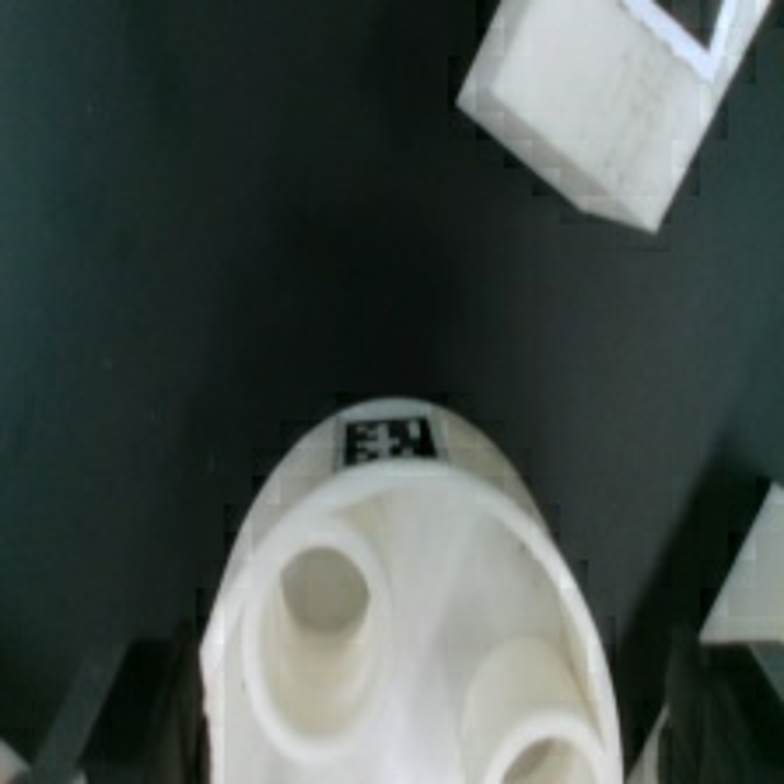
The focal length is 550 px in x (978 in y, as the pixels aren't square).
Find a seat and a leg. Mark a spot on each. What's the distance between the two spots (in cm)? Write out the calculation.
Seat: at (404, 603), depth: about 14.0 cm
Leg: at (596, 106), depth: about 10.1 cm
Offset in the image plane: about 6.9 cm
Depth offset = 14.0 - 10.1 = 3.9 cm
Straight-line distance = sqrt(offset in the image plane^2 + depth offset^2) = sqrt(6.9^2 + 3.9^2) = 7.9 cm
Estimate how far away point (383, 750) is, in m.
0.146
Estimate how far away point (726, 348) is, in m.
0.148
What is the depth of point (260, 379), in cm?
13.8
